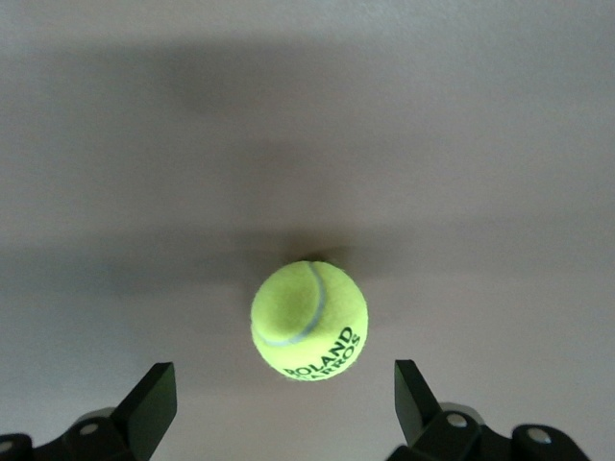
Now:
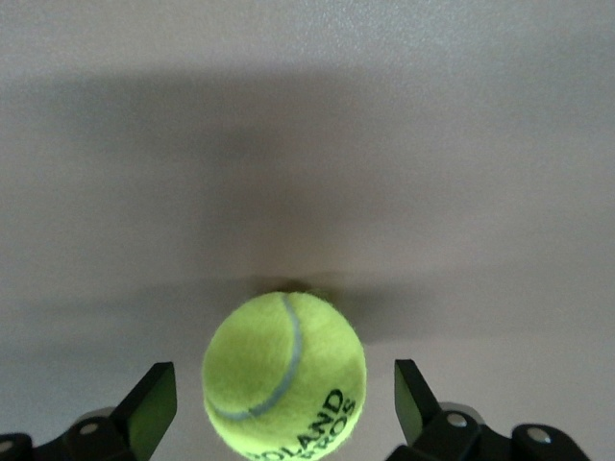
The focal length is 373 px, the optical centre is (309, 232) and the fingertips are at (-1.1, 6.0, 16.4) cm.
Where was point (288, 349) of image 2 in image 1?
[316, 299]
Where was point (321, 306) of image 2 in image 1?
[337, 271]
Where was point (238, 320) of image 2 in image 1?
[279, 279]
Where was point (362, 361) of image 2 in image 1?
[365, 310]
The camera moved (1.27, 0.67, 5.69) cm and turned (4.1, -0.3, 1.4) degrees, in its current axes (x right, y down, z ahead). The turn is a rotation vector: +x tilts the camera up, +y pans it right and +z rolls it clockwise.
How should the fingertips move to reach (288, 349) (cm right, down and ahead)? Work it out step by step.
In image 1: (316, 299)
Lens distortion: small
Corrected for the turn = (316, 299) rotated by (-4.1, 0.3, -1.4) degrees = (320, 327)
Shift in x = 320 - 288 = 32 px
Pixels from centre = 320 - 309 = 11 px
Depth = (focal length * move right - pixels from centre * move ahead) / shift = (373 * 1.27 - 11 * 5.69) / 32 = (473.71 - 62.59) / 32 = 411.12 / 32 = 12.8 cm
Right of the camera = (x - centre x) * depth / focal length = (288 - 309) * 12.8 / 373 = -0.7 cm
Down from the camera = (y - centre y) * depth / focal length = (349 - 232) * 12.8 / 373 = 4.0 cm
From the fingertips = (right, down, depth) - fingertips = (-0.7, 4.0, 12.8) - (-1.1, 6.0, 16.4) = (0.4, -2.0, -3.6) cm
If I closed now, would that point be between the fingertips? no
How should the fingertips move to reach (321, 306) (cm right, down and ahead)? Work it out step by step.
In image 1: (337, 271)
Lens distortion: small
Corrected for the turn = (337, 271) rotated by (-4.1, 0.3, -1.4) degrees = (341, 298)
Shift in x = 341 - 321 = 20 px
Pixels from centre = 341 - 309 = 32 px
Depth = (focal length * move right - pixels from centre * move ahead) / shift = (373 * 1.27 - 32 * 5.69) / 20 = (473.71 - 182.08) / 20 = 291.63 / 20 = 14.6 cm
Right of the camera = (x - centre x) * depth / focal length = (321 - 309) * 14.6 / 373 = 0.5 cm
Down from the camera = (y - centre y) * depth / focal length = (306 - 232) * 14.6 / 373 = 2.9 cm
From the fingertips = (right, down, depth) - fingertips = (0.5, 2.9, 14.6) - (-1.1, 6.0, 16.4) = (1.6, -3.1, -1.8) cm
If I closed now, would that point be between the fingertips? no
